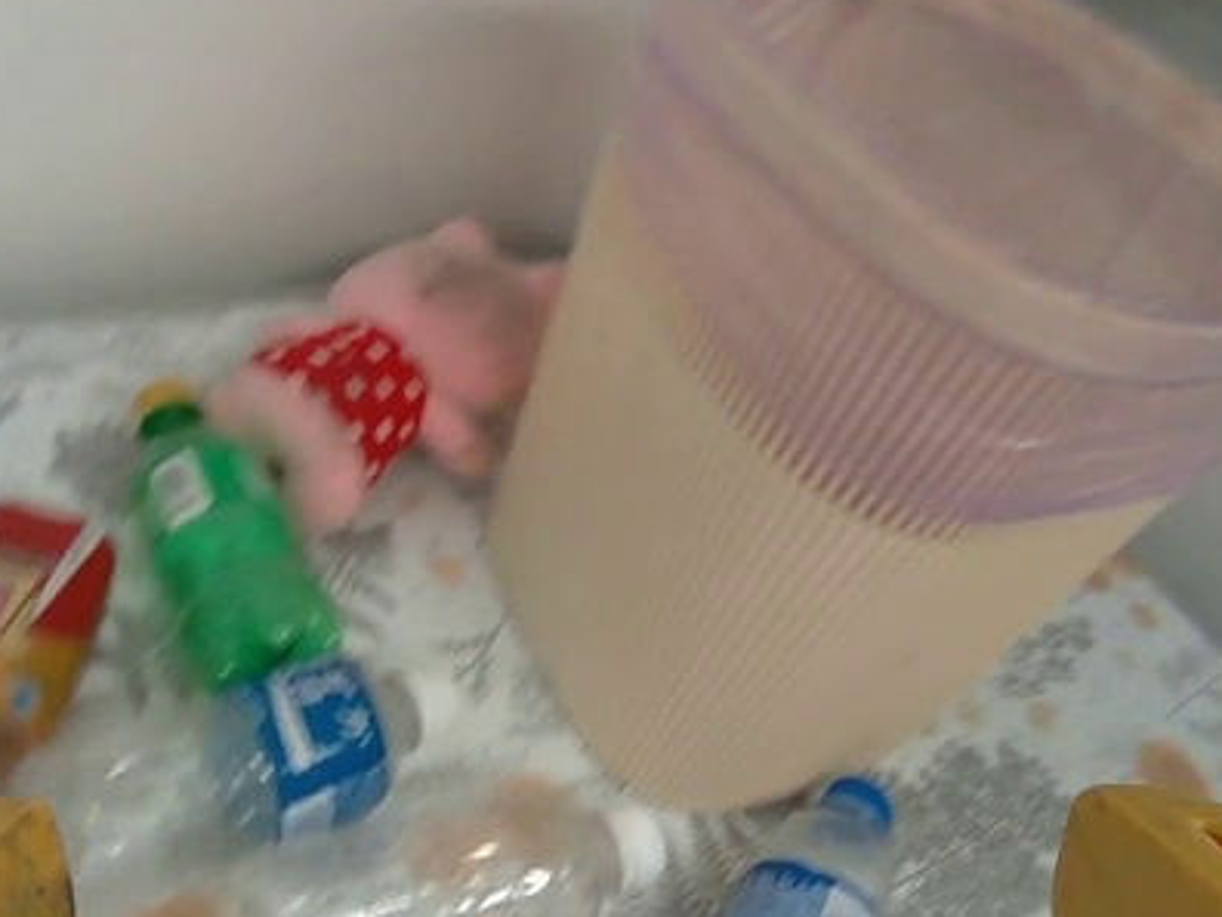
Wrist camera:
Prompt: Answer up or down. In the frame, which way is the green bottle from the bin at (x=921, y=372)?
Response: Down

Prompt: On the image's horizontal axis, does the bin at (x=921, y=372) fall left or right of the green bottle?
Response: Right

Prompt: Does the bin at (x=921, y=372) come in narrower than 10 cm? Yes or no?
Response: No

